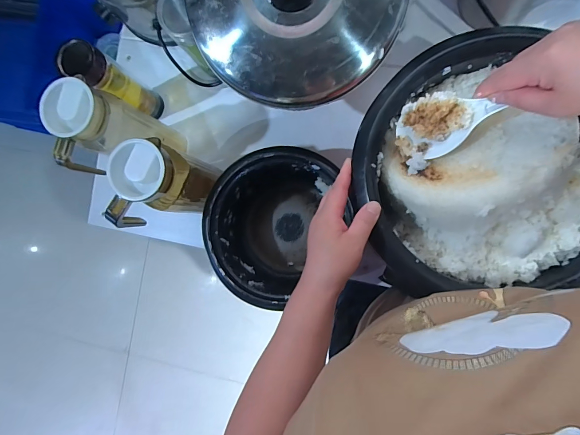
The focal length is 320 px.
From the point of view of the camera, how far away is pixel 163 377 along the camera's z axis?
1495 mm

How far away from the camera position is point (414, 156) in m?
0.36

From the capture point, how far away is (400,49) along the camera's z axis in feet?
1.88

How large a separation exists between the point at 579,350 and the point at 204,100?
2.089 ft

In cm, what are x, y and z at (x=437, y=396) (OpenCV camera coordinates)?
(8.9, 10.8, 19.6)

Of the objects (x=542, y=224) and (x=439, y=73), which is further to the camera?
(x=439, y=73)

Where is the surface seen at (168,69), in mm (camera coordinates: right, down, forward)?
(-239, -290, 638)

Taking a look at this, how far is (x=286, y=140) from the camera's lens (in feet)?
1.98

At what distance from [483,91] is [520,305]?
7.98 inches

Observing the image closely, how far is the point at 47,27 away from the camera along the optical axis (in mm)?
1101

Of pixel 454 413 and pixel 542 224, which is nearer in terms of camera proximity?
pixel 454 413

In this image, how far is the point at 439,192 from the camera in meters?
0.34

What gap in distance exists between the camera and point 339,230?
335 mm

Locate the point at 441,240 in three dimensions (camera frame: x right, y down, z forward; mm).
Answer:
(183, 28, 394)

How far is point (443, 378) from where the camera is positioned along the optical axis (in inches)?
7.99

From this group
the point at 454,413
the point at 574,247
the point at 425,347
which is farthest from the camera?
the point at 574,247

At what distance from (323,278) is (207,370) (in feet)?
4.76

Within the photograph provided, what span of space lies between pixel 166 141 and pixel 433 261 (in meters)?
0.46

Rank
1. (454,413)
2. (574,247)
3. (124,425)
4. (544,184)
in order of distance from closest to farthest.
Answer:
(454,413) → (544,184) → (574,247) → (124,425)

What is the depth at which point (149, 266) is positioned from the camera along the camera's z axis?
4.754 feet

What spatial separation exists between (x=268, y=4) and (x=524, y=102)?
279mm

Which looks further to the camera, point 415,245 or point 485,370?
point 415,245

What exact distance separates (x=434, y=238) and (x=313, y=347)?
198 mm
